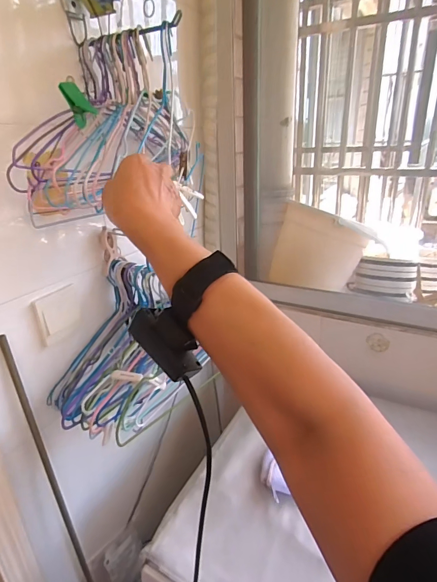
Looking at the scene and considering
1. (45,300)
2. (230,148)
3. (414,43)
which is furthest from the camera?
(414,43)

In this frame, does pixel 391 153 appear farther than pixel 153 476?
Yes

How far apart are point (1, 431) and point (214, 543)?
1.255ft

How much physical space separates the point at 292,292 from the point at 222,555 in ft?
2.03

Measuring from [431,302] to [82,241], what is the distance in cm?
92.4

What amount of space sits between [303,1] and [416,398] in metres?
1.41

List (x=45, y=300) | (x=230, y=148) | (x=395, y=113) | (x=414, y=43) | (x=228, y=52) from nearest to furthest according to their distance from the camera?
1. (x=45, y=300)
2. (x=228, y=52)
3. (x=230, y=148)
4. (x=414, y=43)
5. (x=395, y=113)

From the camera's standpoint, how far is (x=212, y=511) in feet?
2.04

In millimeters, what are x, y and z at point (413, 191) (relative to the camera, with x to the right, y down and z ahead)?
(744, -381, 1375)

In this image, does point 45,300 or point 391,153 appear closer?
point 45,300

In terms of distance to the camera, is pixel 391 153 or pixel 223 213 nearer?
pixel 223 213

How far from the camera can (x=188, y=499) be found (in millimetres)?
651

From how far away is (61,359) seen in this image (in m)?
0.64

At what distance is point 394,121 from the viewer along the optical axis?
134.3 cm

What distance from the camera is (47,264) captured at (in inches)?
24.53

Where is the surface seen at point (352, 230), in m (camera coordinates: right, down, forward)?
(0.363, -0.164, 0.973)

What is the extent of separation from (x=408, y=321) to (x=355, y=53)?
1.02 meters

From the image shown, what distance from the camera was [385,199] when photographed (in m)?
1.43

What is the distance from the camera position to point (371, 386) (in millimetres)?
944

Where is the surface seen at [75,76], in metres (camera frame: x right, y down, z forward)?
(-0.229, -0.344, 0.578)

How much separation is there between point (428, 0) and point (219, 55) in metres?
0.85

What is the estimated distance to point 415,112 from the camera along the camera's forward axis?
1263 mm

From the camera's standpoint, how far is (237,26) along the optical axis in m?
0.84
